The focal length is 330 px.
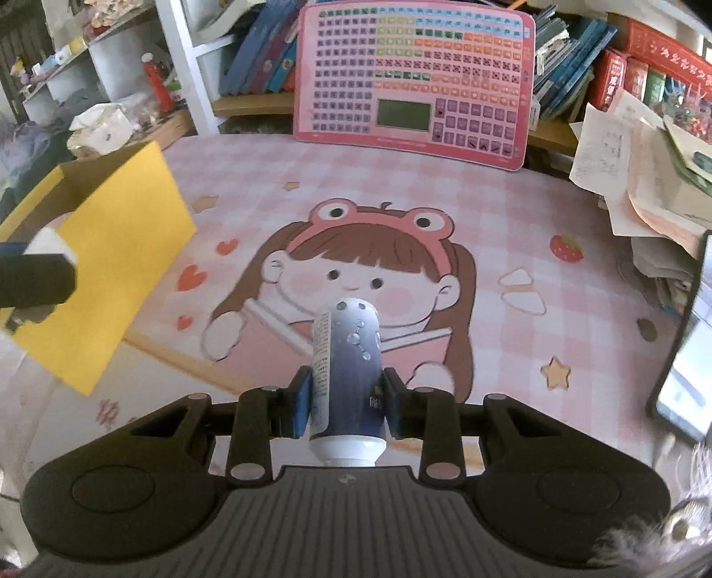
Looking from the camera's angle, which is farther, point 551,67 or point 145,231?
point 551,67

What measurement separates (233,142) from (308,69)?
0.572 ft

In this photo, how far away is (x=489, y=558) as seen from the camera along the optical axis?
3.4 cm

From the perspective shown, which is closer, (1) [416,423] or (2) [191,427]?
(2) [191,427]

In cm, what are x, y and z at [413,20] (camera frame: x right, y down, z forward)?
(8.4, -34.3, 30.0)

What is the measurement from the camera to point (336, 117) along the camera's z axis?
40.1 cm

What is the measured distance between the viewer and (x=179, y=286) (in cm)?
28.8

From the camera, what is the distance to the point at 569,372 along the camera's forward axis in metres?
0.196

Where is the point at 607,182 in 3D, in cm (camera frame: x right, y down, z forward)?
(23.4, -10.1, 21.4)

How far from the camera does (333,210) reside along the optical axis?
1.081 feet

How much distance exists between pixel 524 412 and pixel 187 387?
0.225 metres

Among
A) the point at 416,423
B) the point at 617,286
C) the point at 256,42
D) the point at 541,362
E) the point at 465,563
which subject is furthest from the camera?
the point at 256,42

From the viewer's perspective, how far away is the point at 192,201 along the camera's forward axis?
37.7 centimetres

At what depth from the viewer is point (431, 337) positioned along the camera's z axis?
0.230 metres

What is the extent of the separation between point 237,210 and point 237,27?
381 millimetres

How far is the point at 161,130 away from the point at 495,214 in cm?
57.7

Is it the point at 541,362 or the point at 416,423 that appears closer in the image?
the point at 416,423

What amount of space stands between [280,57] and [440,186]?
362 millimetres

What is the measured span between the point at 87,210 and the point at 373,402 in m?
0.252

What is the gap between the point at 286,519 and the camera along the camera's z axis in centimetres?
4.5

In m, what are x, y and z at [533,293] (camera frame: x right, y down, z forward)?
(0.155, -0.001, 0.242)

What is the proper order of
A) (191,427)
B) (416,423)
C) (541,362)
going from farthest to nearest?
(541,362) > (416,423) > (191,427)

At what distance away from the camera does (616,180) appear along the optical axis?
0.694 feet
